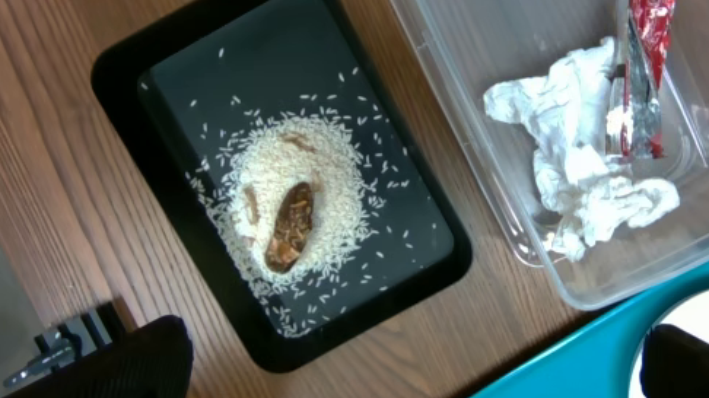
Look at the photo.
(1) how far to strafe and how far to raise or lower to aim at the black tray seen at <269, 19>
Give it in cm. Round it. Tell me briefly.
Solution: Move 12cm to the left and 2cm up.
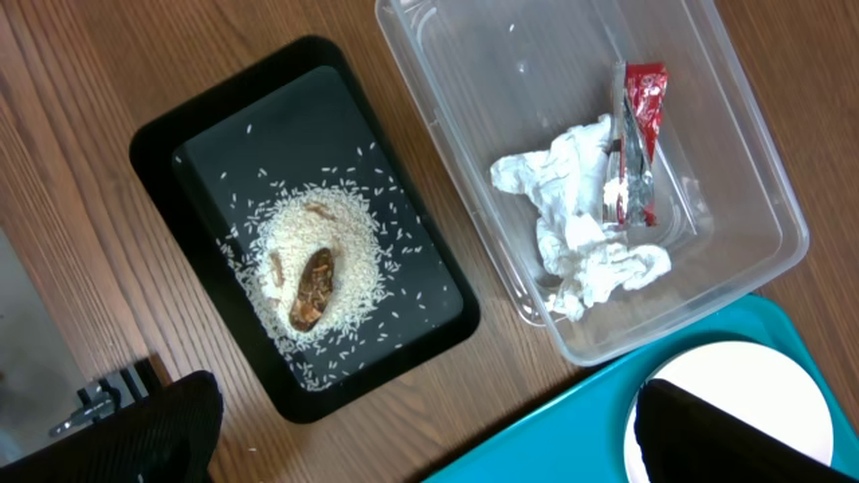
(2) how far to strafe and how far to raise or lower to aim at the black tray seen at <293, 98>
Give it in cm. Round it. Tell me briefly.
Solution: Move 12cm to the left and 2cm up.
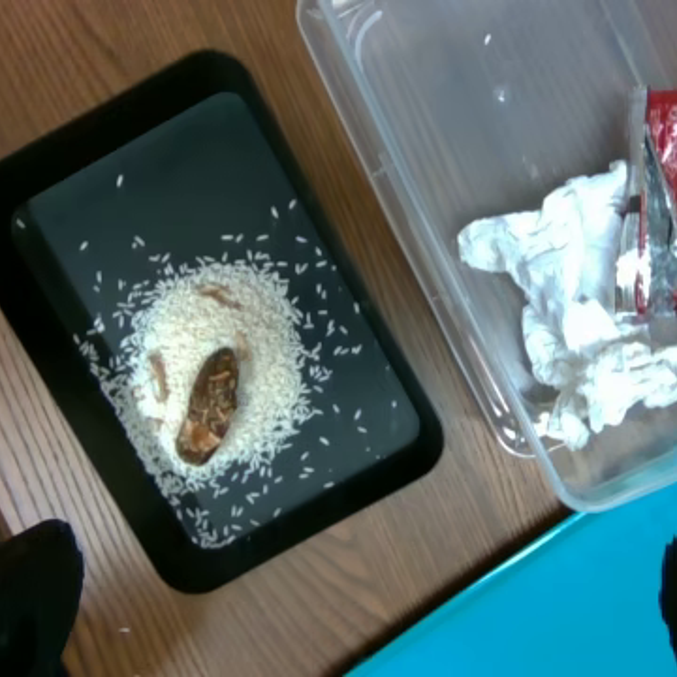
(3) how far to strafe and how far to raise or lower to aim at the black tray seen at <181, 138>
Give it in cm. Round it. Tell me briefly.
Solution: Move 12cm to the left and 2cm up.
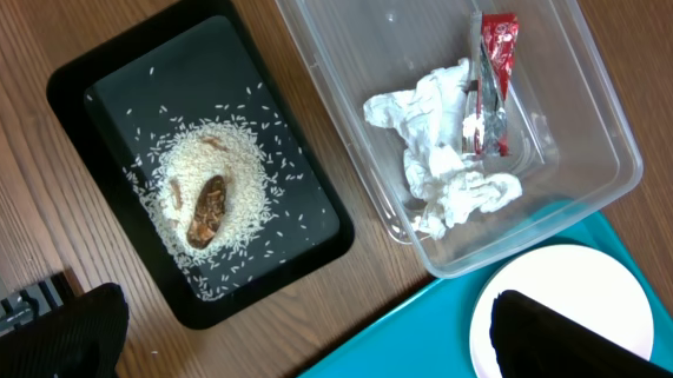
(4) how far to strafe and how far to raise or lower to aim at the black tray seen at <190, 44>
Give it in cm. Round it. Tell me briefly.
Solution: Move 12cm to the left and 2cm up.
